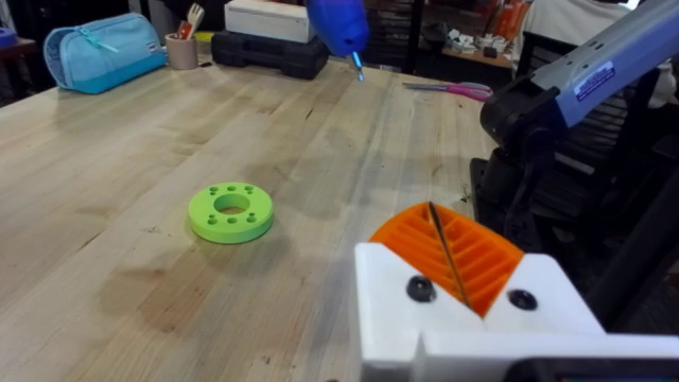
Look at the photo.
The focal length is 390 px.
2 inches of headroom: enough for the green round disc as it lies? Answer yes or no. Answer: Yes
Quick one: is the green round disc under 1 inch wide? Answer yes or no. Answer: No
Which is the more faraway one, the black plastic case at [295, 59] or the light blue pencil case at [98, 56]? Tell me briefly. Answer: The black plastic case is deeper.
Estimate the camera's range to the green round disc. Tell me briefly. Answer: Approximately 16.9 inches.
